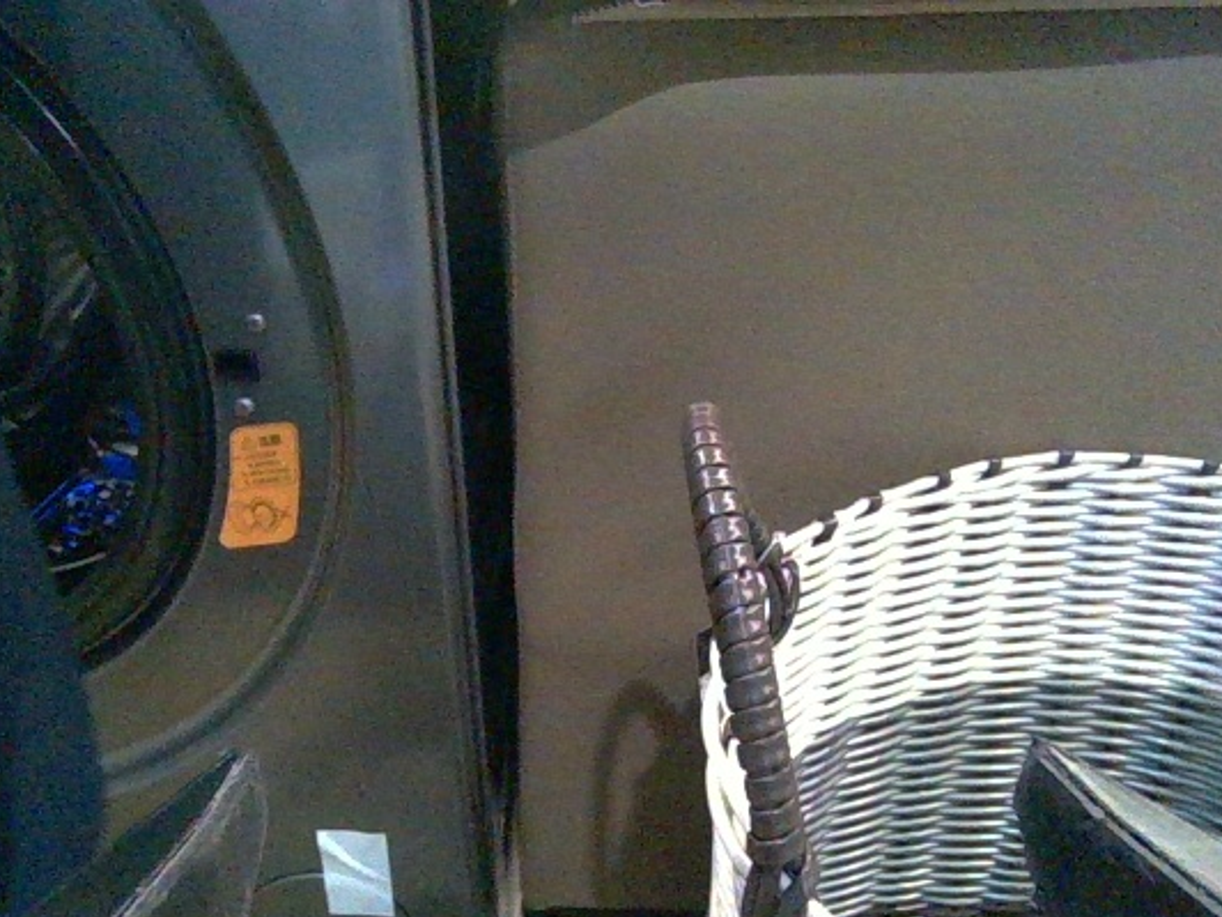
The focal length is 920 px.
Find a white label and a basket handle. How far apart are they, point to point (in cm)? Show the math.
White label: at (352, 856), depth: about 52.8 cm
Basket handle: at (745, 573), depth: about 20.2 cm
Gap across the image: about 22.8 cm
Depth gap = 52.8 - 20.2 = 32.6 cm
Distance = sqrt(gap across the image^2 + depth gap^2) = sqrt(22.8^2 + 32.6^2) = 39.8 cm
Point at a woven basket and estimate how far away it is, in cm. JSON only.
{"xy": [1078, 598], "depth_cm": 43.4}
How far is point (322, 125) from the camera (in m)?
0.331
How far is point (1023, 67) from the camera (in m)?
0.332
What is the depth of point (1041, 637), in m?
0.441
